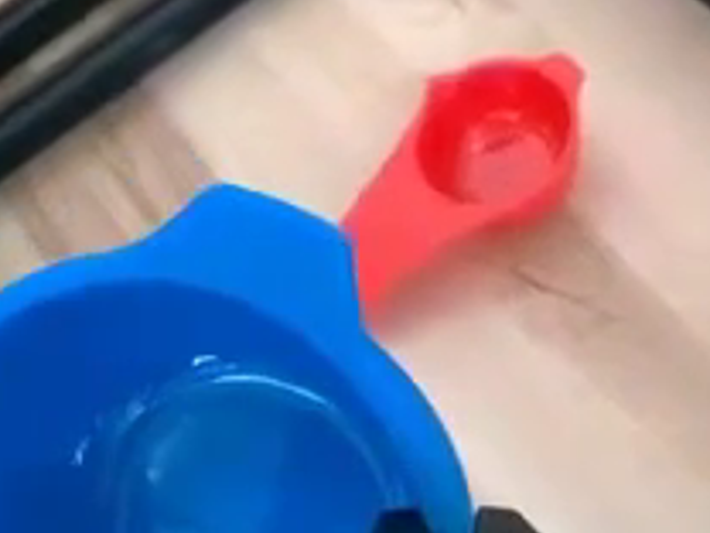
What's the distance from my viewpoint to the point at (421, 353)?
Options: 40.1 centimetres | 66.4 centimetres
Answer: 40.1 centimetres
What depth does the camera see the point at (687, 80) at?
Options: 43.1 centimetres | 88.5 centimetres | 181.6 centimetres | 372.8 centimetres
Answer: 43.1 centimetres
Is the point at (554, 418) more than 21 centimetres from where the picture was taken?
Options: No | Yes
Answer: Yes
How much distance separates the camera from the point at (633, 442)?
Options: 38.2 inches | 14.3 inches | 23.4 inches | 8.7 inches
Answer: 14.3 inches
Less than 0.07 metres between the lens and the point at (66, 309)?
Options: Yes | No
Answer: No
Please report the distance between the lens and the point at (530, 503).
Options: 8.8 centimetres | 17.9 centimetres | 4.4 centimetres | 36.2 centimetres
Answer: 36.2 centimetres
